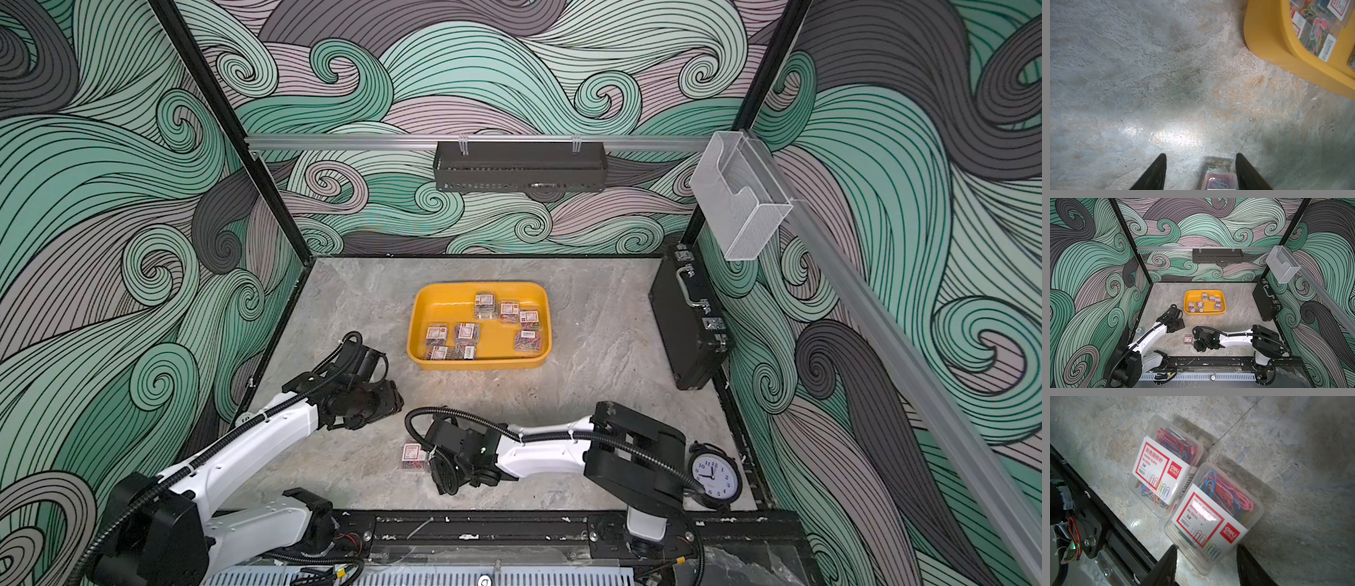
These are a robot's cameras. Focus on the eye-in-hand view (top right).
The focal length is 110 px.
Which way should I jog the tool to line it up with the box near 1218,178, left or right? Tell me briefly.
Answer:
Confirmed: right.
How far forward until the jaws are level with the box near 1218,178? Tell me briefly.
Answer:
30 mm forward.
